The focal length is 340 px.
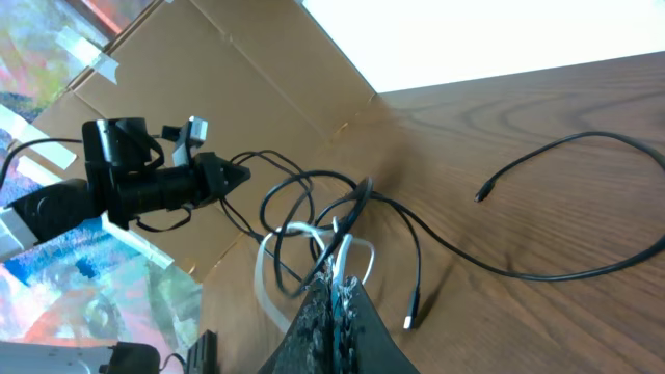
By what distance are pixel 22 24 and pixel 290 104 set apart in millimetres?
668

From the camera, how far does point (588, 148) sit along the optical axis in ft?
1.177

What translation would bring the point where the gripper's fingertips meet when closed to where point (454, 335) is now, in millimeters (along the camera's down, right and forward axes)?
(109, 120, 227)

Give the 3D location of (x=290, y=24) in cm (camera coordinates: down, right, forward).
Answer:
(-46.2, -11.2, 96.7)

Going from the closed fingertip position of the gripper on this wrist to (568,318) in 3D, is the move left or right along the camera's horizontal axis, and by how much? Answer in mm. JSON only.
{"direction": "right", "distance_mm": 189}

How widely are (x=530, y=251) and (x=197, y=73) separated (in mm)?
893

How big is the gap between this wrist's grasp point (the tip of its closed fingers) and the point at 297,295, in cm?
50.4

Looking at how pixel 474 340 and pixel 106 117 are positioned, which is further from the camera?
pixel 106 117

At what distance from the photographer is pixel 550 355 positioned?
0.835ft

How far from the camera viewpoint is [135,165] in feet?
1.367

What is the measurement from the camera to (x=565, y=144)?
38.5cm

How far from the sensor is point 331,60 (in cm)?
102.1

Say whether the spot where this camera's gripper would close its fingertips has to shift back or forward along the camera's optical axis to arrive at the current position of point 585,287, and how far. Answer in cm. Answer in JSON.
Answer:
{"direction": "forward", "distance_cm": 17.5}

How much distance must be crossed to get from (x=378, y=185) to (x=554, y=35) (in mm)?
350

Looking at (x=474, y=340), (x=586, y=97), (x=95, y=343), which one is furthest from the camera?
(x=95, y=343)

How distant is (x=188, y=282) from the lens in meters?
1.025

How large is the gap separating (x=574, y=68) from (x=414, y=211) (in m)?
0.301

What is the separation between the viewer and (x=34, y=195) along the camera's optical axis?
0.368 meters

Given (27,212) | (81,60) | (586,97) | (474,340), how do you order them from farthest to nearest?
1. (81,60)
2. (586,97)
3. (27,212)
4. (474,340)

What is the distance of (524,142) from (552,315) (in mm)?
242

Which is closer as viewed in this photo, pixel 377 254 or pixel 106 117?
pixel 377 254

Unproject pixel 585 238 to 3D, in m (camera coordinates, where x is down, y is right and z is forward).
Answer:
(0.048, 0.227, 0.296)

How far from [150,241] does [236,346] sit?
0.525 m

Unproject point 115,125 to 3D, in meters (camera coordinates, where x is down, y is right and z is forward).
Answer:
(-0.072, -0.256, 0.401)

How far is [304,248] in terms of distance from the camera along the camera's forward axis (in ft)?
2.216

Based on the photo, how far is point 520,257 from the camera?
328mm
